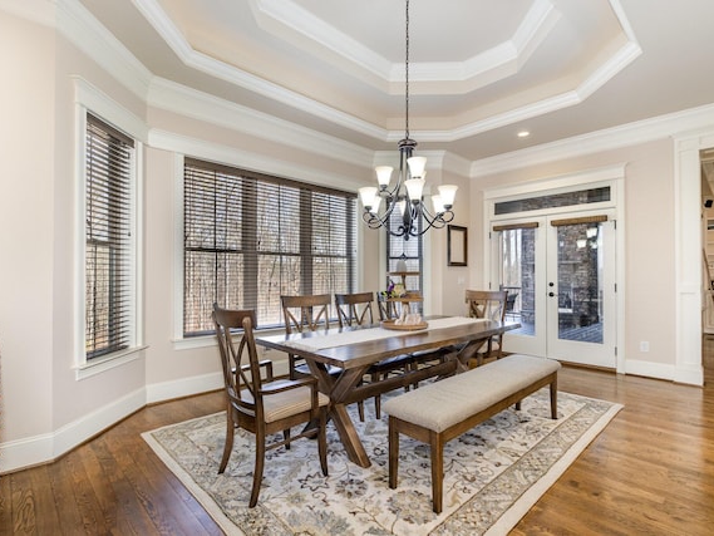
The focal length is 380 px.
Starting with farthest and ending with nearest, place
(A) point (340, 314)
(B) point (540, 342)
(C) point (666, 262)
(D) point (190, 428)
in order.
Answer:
(B) point (540, 342) > (C) point (666, 262) > (A) point (340, 314) > (D) point (190, 428)

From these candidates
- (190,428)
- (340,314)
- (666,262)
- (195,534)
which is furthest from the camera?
(666,262)

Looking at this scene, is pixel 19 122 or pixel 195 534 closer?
pixel 195 534

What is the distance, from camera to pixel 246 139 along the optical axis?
13.0 feet

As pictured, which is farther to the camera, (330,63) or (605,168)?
(605,168)

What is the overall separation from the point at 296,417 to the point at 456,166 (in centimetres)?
446

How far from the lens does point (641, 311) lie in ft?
14.2

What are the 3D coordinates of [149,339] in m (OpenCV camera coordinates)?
(-1.85, 0.64, 3.35)

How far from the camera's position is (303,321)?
3.36 metres

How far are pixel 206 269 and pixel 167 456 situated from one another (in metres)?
1.78

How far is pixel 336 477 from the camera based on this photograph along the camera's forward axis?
86.2 inches

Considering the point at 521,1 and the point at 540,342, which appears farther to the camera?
the point at 540,342

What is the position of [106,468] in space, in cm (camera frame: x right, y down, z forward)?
(-153, 123, 229)

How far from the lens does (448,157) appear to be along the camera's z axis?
17.3 feet

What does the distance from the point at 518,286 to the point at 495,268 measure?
43cm

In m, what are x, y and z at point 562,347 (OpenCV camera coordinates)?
(2.70, 1.03, 4.92)

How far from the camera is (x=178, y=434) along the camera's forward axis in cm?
275

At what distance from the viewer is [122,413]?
9.89 ft

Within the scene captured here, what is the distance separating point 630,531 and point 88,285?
11.8ft

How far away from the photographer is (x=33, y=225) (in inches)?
92.8

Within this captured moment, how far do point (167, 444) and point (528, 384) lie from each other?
8.44 feet

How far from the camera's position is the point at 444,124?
15.6 feet

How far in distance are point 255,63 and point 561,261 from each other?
4.32 metres
